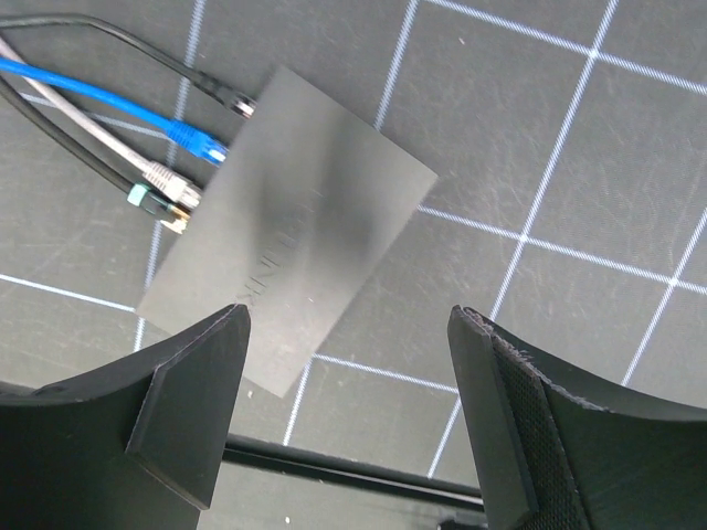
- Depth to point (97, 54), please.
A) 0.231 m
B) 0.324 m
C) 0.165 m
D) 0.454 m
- A
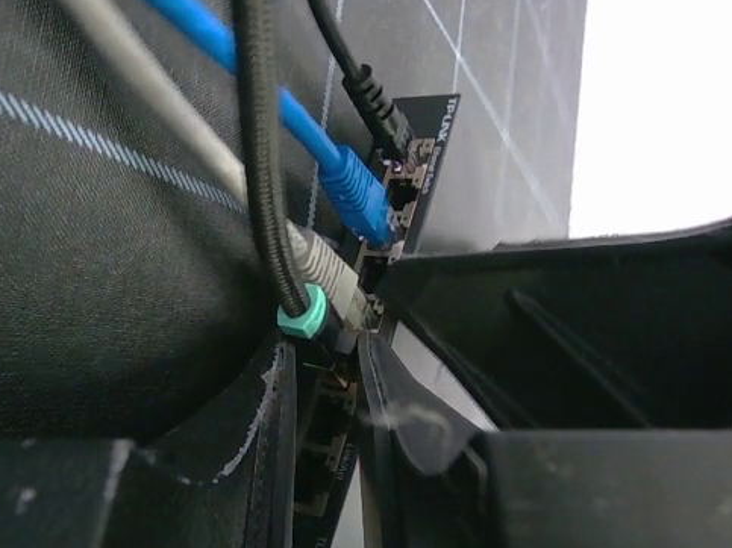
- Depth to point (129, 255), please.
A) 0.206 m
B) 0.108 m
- B
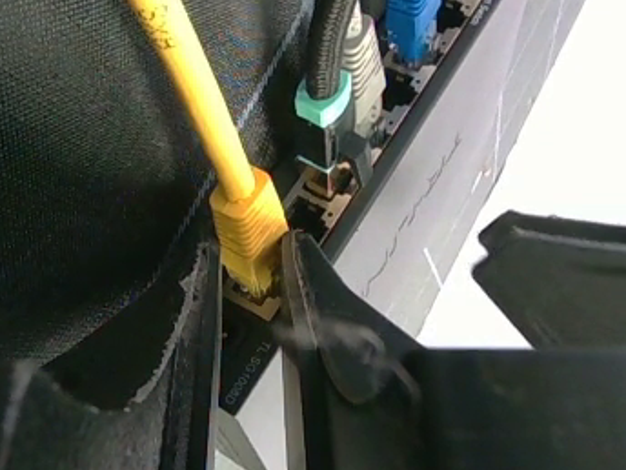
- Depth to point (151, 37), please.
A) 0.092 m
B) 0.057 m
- A
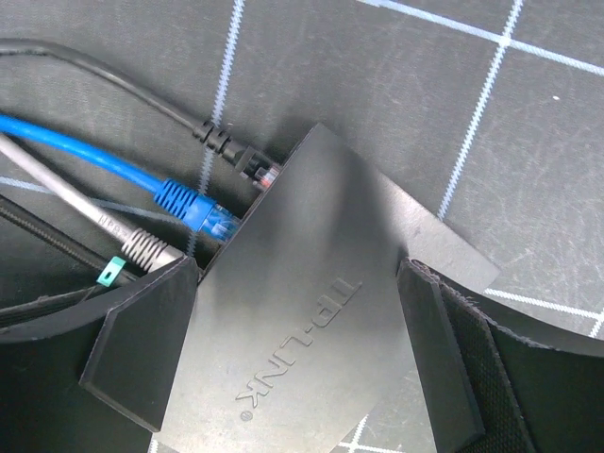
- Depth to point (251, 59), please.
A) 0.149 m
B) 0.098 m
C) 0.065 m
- A
